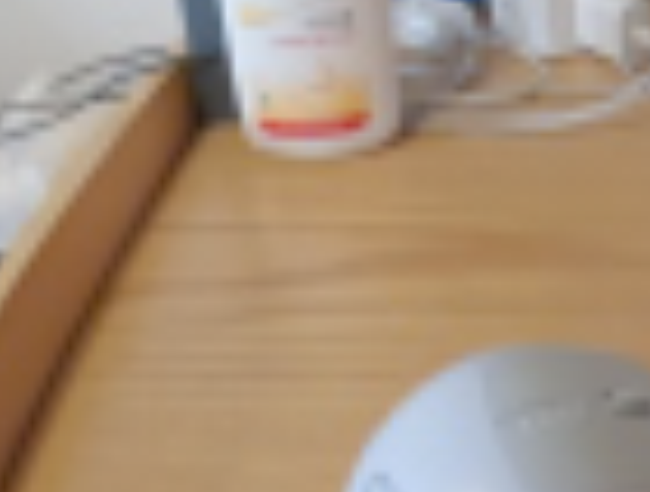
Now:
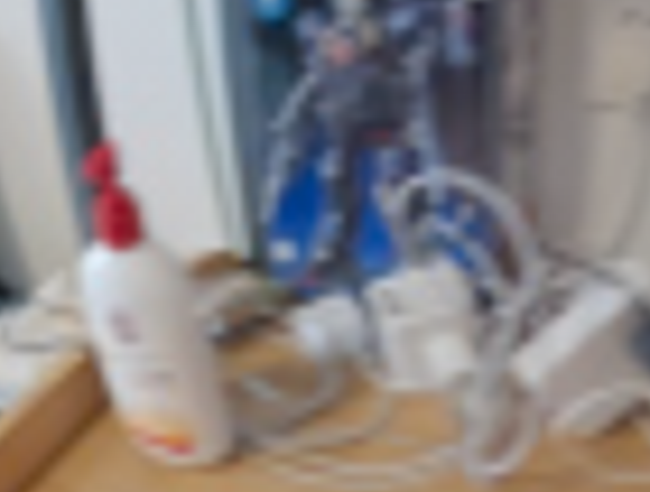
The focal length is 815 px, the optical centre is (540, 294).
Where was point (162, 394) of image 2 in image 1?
[333, 49]
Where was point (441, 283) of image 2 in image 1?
out of view
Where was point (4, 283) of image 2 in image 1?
out of view
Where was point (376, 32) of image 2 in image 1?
out of view
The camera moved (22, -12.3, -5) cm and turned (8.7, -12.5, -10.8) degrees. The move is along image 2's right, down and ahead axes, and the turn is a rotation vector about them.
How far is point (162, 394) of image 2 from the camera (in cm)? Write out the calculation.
Match in image 1: (333, 49)
Lens distortion: too large to triangulate
Depth by eye: about 43.4 cm
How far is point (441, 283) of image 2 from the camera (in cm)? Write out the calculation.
Match in image 1: out of view, so can't triangulate
Depth by eye: about 54.2 cm
